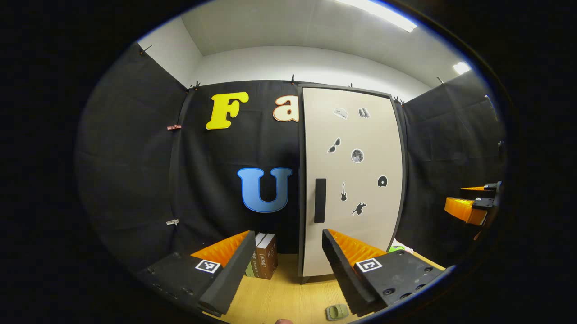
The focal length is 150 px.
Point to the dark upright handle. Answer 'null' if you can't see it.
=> [320, 200]
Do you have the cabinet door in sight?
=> yes
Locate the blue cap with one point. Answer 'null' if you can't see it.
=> null
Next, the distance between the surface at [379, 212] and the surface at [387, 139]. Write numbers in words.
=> twenty-eight centimetres
